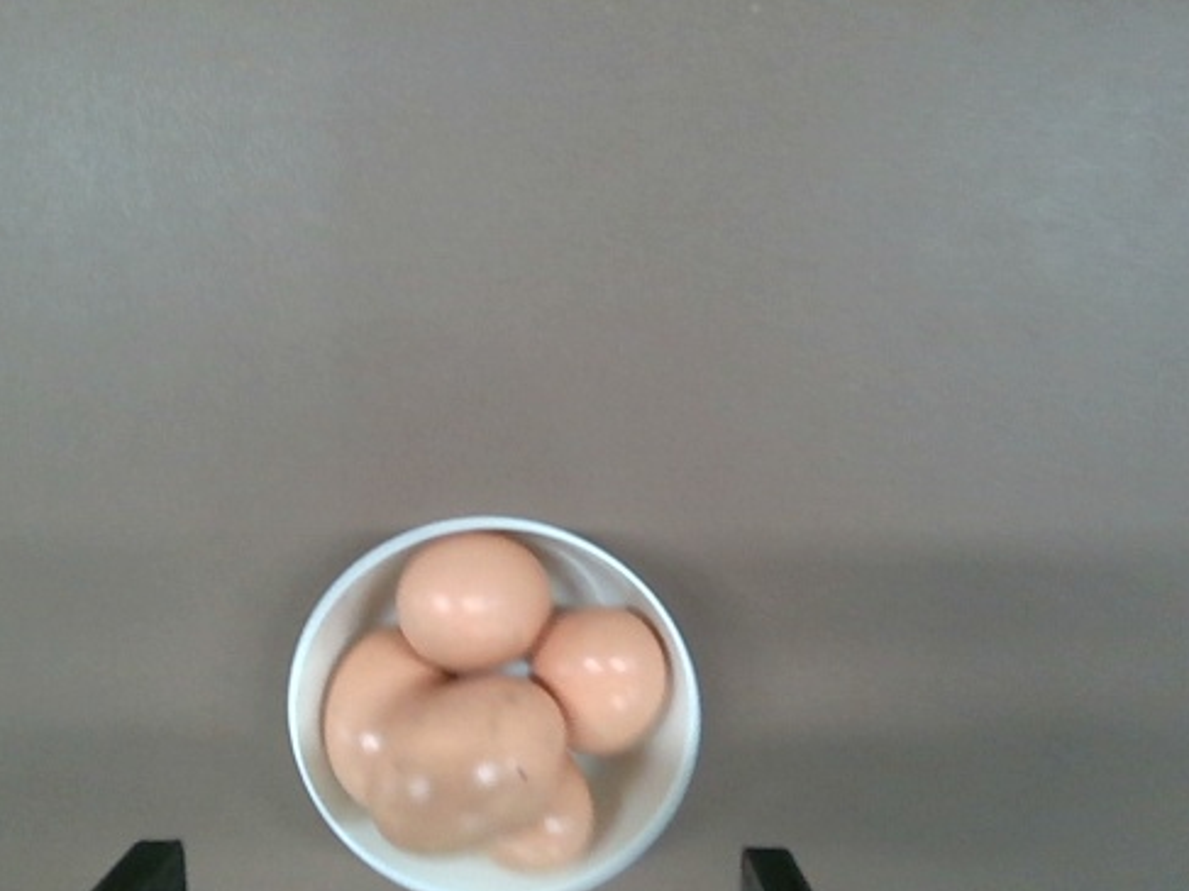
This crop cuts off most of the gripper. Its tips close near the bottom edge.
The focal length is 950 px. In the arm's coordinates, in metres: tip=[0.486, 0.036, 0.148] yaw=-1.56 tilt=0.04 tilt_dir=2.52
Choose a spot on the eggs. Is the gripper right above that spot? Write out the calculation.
Eggs: at (477, 716)
Going straight down, the gripper lands at: (496, 705)
Offset right in the picture ≈ -0.005 m
Offset up in the picture ≈ -0.003 m
Picture right, in the arm's axes = (cos(yaw), sin(yaw)) = (cos(-1.56), sin(-1.56)) = (0.011, -1.000)
Picture up, in the arm's axes = (-sin(yaw), cos(yaw)) = (1.000, 0.011)
Move = offset right * picture right + offset up * picture up = -0.005 * (0.011, -1.000) + (-0.003) * (1.000, 0.011) = (-0.003, 0.005) m
Target = tip + move = (0.486, 0.036) + (-0.003, 0.005) = (0.483, 0.041) m
Distance to move = sqrt((-0.003)^2 + 0.005^2) = 0.006 m
Lined up (within 0.02 m)? 0.006 < 0.02, so yes
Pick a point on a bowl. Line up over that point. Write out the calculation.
Bowl: at (672, 775)
Going straight down, the gripper lands at: (496, 705)
Offset right in the picture ≈ 0.051 m
Offset up in the picture ≈ -0.033 m
Picture right, in the arm's axes = (cos(yaw), sin(yaw)) = (cos(-1.56), sin(-1.56)) = (0.011, -1.000)
Picture up, in the arm's axes = (-sin(yaw), cos(yaw)) = (1.000, 0.011)
Move = offset right * picture right + offset up * picture up = 0.051 * (0.011, -1.000) + (-0.033) * (1.000, 0.011) = (-0.032, -0.051) m
Target = tip + move = (0.486, 0.036) + (-0.032, -0.051) = (0.454, -0.015) m
Distance to move = sqrt((-0.032)^2 + (-0.051)^2) = 0.060 m
Already lined up (within 0.02 m)? 0.060 >= 0.02, so no
